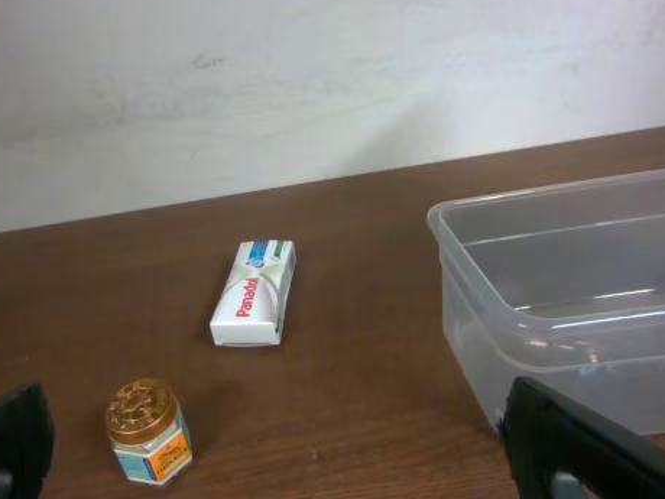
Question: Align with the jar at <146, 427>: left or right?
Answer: left

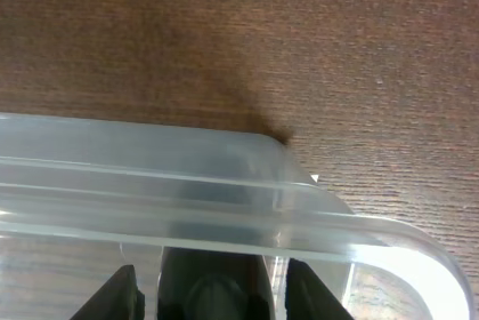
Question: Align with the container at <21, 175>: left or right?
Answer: left

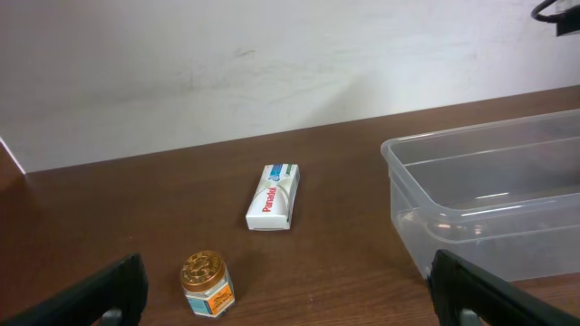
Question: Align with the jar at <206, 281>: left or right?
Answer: left

